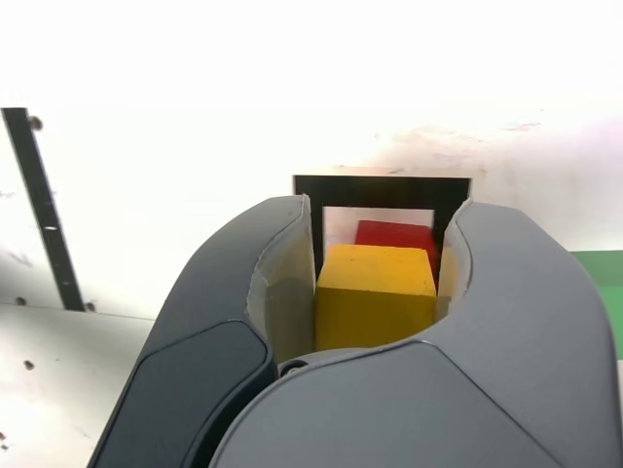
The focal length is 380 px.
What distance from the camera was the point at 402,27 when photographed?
18.2 centimetres

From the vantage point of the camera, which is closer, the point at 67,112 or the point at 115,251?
the point at 67,112

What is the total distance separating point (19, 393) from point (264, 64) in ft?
1.204

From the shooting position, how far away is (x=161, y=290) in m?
0.269

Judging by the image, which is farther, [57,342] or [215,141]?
[57,342]

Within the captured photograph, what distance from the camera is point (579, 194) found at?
0.194 m

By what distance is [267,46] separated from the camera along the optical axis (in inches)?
7.77

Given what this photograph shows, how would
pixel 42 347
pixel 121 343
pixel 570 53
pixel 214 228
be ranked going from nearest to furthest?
pixel 570 53 → pixel 214 228 → pixel 121 343 → pixel 42 347

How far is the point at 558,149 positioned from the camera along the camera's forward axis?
7.40 inches

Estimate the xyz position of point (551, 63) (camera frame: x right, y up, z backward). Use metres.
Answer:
(0.113, 0.080, -0.176)

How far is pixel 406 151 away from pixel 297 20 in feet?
0.284

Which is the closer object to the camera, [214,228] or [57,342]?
[214,228]

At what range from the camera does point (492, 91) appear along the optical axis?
18.4 centimetres

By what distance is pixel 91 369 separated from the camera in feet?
1.030

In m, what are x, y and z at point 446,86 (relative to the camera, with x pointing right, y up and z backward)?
(0.068, 0.074, -0.188)

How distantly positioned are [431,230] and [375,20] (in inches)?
4.43

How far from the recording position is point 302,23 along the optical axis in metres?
0.190

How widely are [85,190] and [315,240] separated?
0.519 feet

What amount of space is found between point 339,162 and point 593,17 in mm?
130

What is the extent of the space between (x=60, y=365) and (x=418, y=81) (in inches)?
13.80

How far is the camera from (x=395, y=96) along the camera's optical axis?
7.63 inches

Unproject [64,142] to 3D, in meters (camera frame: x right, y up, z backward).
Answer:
(-0.156, 0.059, -0.242)

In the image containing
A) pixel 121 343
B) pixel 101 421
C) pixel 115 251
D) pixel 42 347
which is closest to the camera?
pixel 115 251
